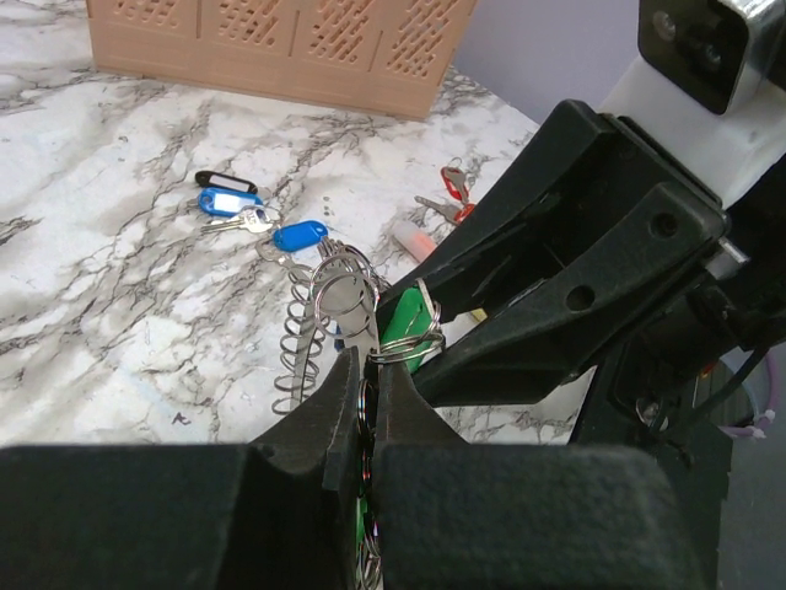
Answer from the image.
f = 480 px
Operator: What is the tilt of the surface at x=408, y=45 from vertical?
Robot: 3°
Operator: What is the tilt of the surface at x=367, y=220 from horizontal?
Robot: 0°
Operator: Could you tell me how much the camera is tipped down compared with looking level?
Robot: 47°
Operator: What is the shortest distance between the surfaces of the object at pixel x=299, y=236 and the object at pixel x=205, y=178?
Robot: 1.7 inches
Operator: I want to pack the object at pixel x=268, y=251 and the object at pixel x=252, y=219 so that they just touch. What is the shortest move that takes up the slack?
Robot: 0.4 inches
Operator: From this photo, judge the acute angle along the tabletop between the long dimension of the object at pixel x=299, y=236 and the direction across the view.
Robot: 42°
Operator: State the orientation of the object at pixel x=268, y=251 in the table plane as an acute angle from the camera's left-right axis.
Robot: 35°
